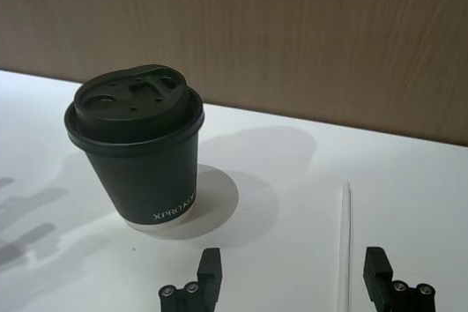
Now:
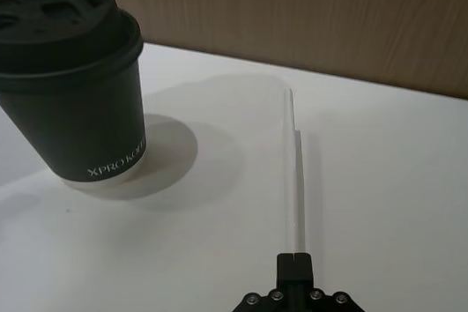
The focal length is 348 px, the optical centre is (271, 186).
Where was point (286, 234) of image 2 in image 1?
[320, 269]
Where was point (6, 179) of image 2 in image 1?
[80, 222]
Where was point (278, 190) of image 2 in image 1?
[311, 231]
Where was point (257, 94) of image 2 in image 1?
[286, 146]
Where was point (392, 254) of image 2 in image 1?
hidden
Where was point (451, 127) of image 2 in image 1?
[457, 173]
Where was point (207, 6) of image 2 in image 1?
[240, 70]
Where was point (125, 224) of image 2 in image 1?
[183, 260]
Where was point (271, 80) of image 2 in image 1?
[298, 133]
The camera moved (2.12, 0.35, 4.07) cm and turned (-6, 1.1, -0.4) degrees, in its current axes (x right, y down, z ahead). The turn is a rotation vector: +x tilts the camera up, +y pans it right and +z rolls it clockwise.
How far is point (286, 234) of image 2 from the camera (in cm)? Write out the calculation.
In image 1: (320, 269)
Lens distortion: small
With the camera's turn undone = (320, 269) rotated by (6, -1.1, 0.4) degrees = (312, 231)
Parallax in x = 312 - 286 = 26 px
Pixels from centre = 312 - 271 = 41 px
Depth = (focal length × move right - pixels from centre × move ahead) / parallax = (348 × 2.12 - 41 × 4.07) / 26 = (737.76 - 166.87) / 26 = 570.89 / 26 = 22.0 cm
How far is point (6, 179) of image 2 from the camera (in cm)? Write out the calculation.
In image 1: (80, 222)
Lens distortion: small
With the camera's turn undone = (80, 222) rotated by (6, -1.1, 0.4) degrees = (72, 184)
Parallax in x = 72 - 6 = 66 px
Pixels from centre = 72 - 271 = -199 px
Depth = (focal length × move right - pixels from centre × move ahead) / parallax = (348 × 2.12 - (-199) × 4.07) / 66 = (737.76 - (-809.93)) / 66 = 1547.69 / 66 = 23.4 cm
